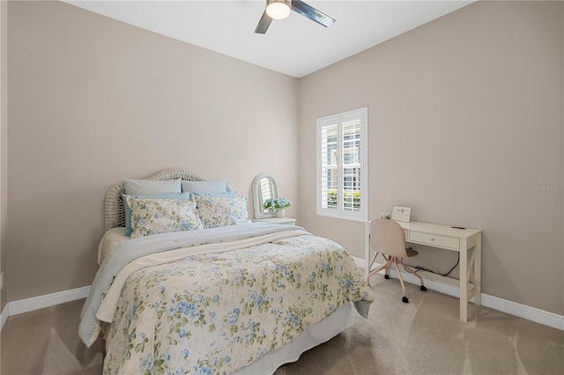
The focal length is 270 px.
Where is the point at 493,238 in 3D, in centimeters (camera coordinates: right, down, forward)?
(198, 47, 257)

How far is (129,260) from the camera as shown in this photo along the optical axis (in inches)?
67.3

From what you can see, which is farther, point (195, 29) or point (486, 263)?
point (195, 29)

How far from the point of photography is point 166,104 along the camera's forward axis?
3.29 metres

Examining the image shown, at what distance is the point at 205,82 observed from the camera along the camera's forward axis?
11.8ft

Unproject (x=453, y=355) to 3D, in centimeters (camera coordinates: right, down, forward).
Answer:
(118, 116, 190)

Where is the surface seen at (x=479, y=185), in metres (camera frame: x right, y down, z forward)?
(1.91, -0.02, 2.65)

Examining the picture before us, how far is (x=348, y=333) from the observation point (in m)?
2.17

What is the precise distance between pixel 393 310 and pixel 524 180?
1.62 meters

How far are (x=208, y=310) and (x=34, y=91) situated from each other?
269 centimetres

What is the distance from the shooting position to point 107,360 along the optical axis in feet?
4.41

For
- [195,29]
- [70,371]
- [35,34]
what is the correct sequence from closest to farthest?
[70,371], [35,34], [195,29]

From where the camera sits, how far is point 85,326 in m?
1.64

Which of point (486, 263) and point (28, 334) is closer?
point (28, 334)

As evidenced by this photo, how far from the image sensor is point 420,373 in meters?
1.72

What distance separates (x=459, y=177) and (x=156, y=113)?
134 inches

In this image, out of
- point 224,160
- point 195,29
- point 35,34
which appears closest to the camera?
point 35,34

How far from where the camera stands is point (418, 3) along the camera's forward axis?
2682mm

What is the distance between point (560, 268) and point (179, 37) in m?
4.41

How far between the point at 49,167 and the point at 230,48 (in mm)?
2443

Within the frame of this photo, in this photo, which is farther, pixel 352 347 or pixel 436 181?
pixel 436 181

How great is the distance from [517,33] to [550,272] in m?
2.07

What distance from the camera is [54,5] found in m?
2.63
